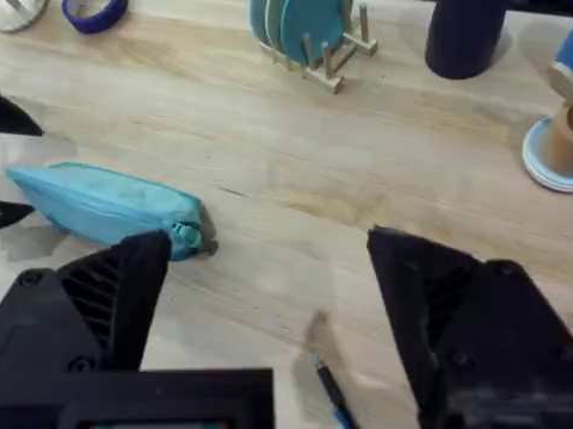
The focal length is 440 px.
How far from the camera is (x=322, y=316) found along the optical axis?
442 millimetres

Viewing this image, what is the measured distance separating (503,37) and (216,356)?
19.04 inches

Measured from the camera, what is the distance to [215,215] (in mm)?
503

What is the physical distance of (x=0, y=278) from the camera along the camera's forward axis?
527mm

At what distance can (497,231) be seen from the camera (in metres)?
0.44

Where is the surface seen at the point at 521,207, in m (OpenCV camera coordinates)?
(0.232, -0.007, 0.444)

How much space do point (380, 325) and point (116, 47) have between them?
0.53 m

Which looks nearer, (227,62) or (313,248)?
(313,248)

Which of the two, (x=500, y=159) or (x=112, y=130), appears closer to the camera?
(x=500, y=159)

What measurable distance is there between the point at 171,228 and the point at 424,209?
26.1 cm

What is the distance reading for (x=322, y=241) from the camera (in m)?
0.47

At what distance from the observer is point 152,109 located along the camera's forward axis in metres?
0.58

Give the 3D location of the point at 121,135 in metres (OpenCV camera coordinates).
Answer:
(-0.220, -0.106, 0.570)

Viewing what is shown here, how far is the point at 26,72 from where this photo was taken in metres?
0.65

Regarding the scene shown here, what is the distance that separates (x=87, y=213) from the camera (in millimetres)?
452

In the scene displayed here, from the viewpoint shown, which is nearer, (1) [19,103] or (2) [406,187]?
(2) [406,187]

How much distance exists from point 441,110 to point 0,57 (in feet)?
2.17

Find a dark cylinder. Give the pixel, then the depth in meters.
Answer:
[466, 35], 0.451 meters
